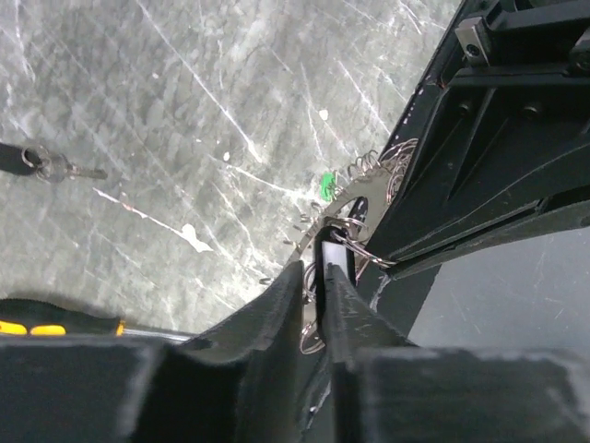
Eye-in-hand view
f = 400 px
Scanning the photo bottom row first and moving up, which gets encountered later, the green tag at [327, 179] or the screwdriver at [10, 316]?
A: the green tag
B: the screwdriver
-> A
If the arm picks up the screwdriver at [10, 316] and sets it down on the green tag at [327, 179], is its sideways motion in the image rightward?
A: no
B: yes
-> B
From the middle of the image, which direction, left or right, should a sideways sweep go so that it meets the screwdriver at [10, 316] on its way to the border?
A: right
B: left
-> B
